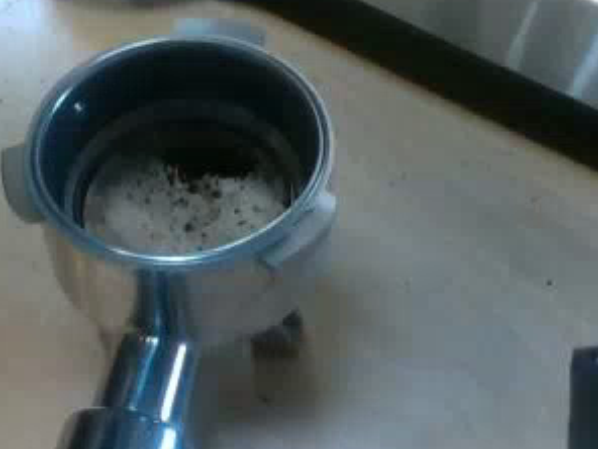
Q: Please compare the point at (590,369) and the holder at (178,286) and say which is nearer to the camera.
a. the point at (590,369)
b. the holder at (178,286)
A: a.
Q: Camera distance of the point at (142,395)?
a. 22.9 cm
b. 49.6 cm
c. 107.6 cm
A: a.
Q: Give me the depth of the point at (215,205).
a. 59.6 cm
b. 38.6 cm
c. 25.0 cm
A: c.
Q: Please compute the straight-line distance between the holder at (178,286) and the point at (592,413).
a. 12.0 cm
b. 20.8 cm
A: a.
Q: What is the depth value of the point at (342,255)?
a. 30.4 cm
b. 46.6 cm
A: a.
